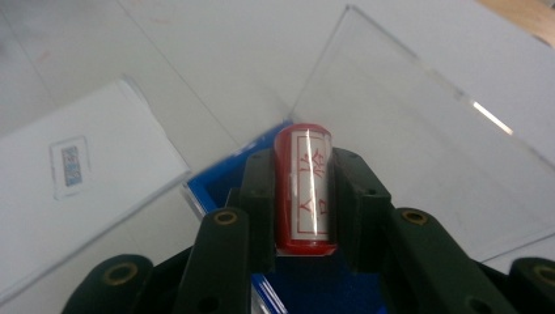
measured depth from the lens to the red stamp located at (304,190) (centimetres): 9.0
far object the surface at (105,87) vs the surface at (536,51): surface at (536,51)
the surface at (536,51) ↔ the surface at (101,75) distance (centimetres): 39.8
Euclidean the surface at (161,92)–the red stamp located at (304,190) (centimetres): 18.2
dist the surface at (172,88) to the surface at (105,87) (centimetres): 5.3
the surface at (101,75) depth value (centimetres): 23.4
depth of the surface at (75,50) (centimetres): 24.6
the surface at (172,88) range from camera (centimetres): 23.0
